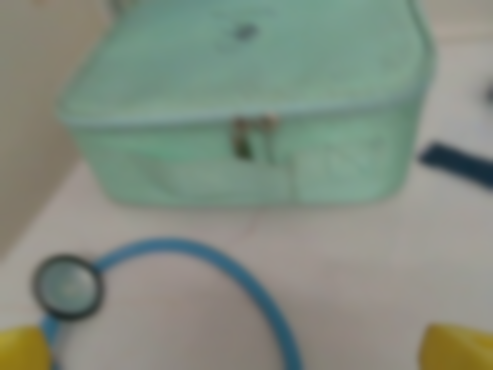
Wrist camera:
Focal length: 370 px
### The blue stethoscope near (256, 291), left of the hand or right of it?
right

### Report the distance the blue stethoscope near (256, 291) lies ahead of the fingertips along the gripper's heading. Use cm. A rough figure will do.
11

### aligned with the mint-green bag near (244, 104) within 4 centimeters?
yep

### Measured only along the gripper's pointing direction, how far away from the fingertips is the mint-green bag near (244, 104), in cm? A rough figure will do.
15

